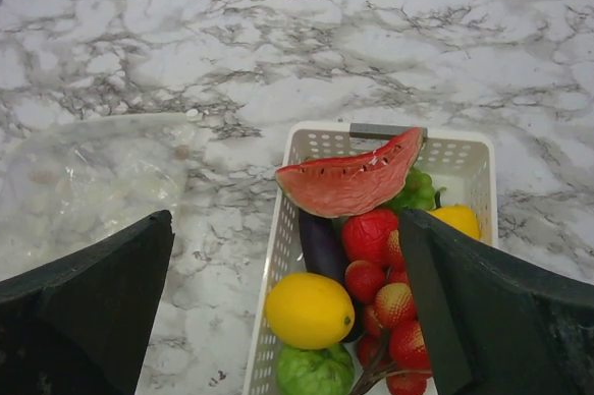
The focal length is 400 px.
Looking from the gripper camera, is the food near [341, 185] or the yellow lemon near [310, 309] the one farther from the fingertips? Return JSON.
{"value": "food"}
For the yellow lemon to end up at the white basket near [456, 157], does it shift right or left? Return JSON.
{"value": "right"}
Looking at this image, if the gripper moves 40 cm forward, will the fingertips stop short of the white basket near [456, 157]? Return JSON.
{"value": false}
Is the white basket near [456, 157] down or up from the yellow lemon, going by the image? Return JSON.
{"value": "up"}
